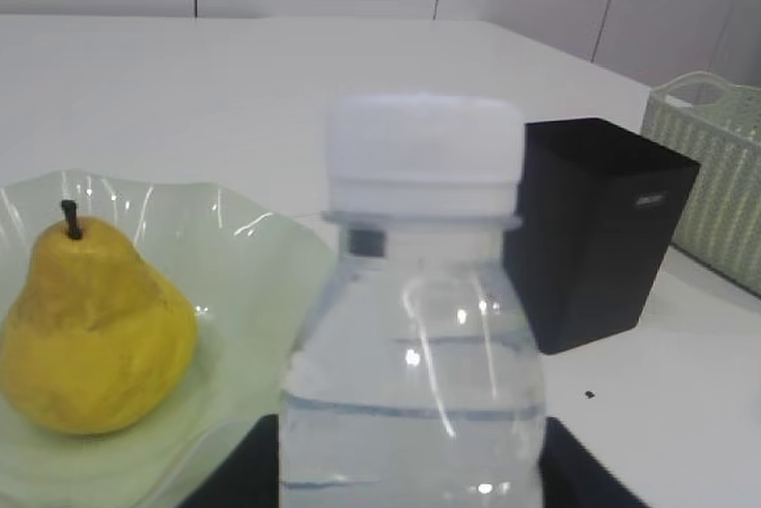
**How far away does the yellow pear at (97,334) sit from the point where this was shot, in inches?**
9.6in

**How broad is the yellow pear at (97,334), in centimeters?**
6.8cm

